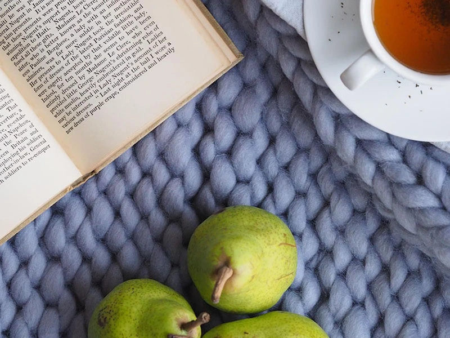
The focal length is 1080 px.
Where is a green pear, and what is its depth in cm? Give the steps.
Location: (242, 259)
Edges: (188, 270), (296, 249)
Size in the image = √((296 - 188)² + (270 - 249)²) = 110 px
Physical size ≈ 7.3 cm
Distance = focal length × physical size / size in the image = 1080 × 7.3 / 110 = 71.7 cm
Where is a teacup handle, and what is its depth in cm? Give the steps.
Location: (361, 70)
Edges: (344, 84), (377, 58)
Size in the image = √((377 - 344)² + (84 - 58)²) = 42 px
Physical size ≈ 2.7 cm
Distance = focal length × physical size / size in the image = 1080 × 2.7 / 42 = 69.4 cm
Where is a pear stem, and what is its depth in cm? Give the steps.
Location: (221, 283)
Edges: (213, 303), (228, 266)
Size in the image = √((228 - 213)² + (303 - 266)²) = 40 px
Physical size ≈ 2.5 cm
Distance = focal length × physical size / size in the image = 1080 × 2.5 / 40 = 67.5 cm
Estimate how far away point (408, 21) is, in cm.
74.0
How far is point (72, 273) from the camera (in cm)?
80.7
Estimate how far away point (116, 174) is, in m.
0.815
